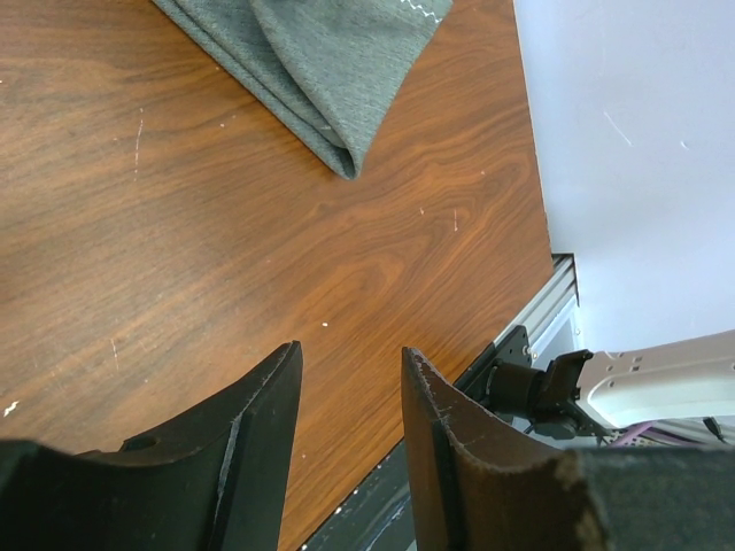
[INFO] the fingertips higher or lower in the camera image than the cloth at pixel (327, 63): lower
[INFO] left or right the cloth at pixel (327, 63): left
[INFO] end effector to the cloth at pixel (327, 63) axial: 0.293 metres
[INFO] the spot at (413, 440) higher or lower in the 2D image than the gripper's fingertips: lower
